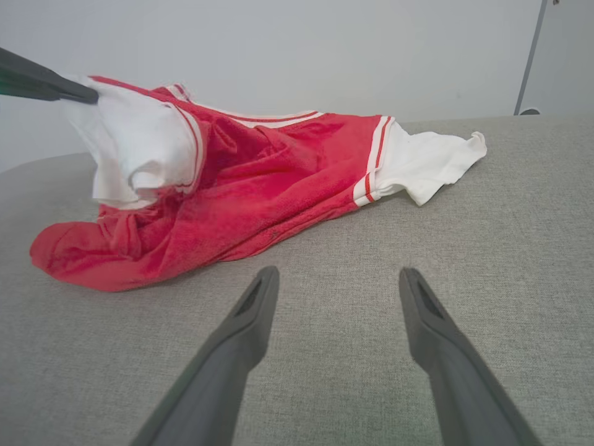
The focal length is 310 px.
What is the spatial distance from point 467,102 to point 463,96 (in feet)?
0.05

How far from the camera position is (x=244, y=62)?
1.878ft

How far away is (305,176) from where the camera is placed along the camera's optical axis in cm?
28.7

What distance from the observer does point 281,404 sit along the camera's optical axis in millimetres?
180

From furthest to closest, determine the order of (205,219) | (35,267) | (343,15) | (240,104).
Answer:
1. (240,104)
2. (343,15)
3. (35,267)
4. (205,219)

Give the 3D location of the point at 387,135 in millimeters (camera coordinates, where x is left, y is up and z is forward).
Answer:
(-95, 91, 313)

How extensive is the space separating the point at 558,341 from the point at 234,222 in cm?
23.3

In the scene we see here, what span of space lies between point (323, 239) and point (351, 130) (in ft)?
0.49

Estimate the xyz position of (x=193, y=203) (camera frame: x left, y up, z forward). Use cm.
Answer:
(8.2, 1.6, 25.9)

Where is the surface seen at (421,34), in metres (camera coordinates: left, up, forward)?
(-0.202, 0.308, 0.478)

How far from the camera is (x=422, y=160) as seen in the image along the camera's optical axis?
0.28 m

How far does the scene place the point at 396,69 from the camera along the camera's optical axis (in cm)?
52.1

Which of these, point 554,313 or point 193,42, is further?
point 193,42

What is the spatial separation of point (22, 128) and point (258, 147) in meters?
0.85

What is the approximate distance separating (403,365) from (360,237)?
10.2 centimetres

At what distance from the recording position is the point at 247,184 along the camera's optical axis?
0.27 meters

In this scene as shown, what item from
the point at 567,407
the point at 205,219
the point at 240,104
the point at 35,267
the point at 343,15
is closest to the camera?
the point at 567,407

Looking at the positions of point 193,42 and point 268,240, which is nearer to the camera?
point 268,240

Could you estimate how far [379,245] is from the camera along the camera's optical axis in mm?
237

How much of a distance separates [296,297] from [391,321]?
6.8cm

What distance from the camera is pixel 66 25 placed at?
0.59 m

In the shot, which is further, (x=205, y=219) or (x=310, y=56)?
(x=310, y=56)

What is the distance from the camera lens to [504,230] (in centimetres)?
22.2
